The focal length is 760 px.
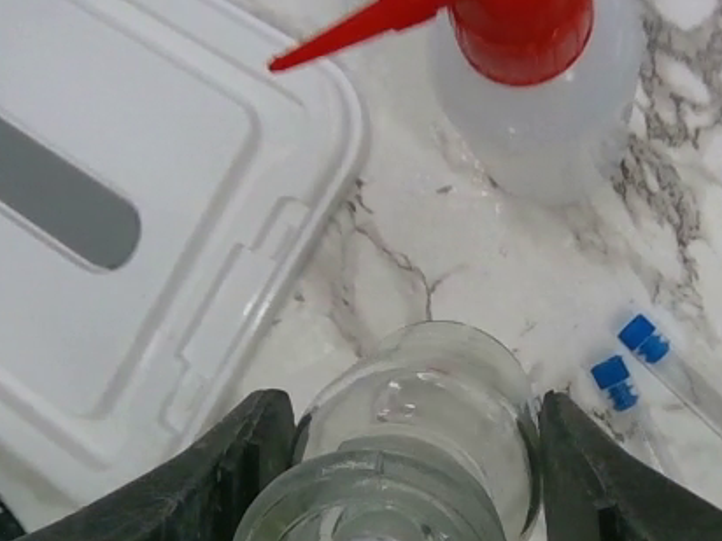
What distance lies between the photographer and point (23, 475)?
35.5 centimetres

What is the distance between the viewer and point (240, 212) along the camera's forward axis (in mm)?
318

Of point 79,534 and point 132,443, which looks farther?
point 132,443

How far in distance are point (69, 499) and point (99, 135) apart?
0.156m

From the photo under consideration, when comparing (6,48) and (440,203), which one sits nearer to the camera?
(440,203)

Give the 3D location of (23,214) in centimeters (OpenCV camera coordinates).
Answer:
(-14.4, -2.4, 34.7)

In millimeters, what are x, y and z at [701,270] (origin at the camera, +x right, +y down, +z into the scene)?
(128, 0, 274)

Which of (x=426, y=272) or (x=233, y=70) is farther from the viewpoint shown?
(x=233, y=70)

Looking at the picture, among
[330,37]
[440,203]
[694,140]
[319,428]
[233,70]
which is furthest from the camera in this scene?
[233,70]

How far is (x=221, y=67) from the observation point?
32.9cm

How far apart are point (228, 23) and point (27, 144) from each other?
103mm

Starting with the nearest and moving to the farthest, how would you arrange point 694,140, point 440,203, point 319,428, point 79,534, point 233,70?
1. point 79,534
2. point 319,428
3. point 694,140
4. point 440,203
5. point 233,70

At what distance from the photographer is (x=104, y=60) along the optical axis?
0.344 meters

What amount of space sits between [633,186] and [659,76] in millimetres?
43

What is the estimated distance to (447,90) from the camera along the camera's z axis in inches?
8.09

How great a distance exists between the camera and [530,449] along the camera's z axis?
0.135 metres

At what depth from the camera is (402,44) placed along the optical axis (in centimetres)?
31.7

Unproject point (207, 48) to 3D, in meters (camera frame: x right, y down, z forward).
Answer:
(-0.063, -0.093, 0.331)

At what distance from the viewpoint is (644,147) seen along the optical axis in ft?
0.932

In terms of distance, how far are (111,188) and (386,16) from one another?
20.0cm

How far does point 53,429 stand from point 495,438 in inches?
10.44

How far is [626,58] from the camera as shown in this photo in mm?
194
